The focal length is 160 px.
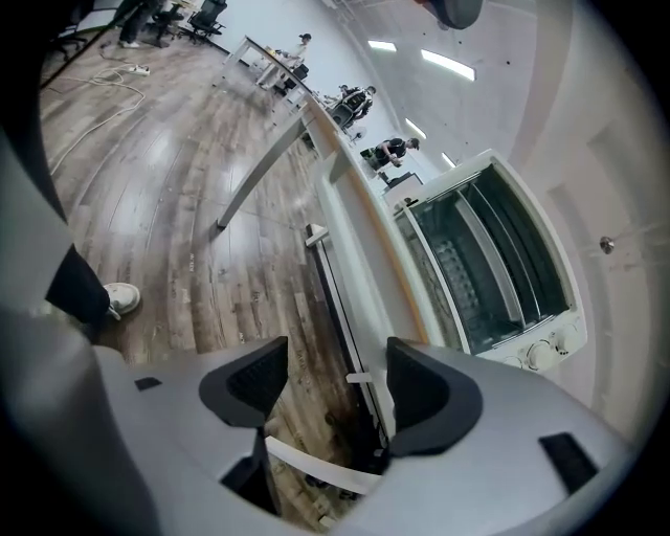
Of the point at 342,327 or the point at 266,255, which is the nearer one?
the point at 266,255

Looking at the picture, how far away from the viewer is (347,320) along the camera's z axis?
46.97 inches

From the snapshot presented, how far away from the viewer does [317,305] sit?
3.718ft

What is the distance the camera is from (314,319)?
1046mm

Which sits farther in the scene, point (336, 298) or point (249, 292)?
point (336, 298)

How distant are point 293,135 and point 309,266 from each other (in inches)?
36.10

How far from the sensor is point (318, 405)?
74.6cm

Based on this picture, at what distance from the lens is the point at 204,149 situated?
786 mm

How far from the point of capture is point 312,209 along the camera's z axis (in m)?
1.68

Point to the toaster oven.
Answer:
(492, 262)

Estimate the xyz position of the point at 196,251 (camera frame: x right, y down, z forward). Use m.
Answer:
(-0.653, -0.054, 0.602)

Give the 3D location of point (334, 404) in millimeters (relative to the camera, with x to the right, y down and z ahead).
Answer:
(-8, 915, 826)

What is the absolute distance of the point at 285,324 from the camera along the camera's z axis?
2.798 ft

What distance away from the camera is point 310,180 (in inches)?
77.75

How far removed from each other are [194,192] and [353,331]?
54.95 inches

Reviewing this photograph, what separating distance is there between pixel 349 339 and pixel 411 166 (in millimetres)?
5736

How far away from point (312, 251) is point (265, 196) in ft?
1.98

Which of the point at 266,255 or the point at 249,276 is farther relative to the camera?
the point at 266,255
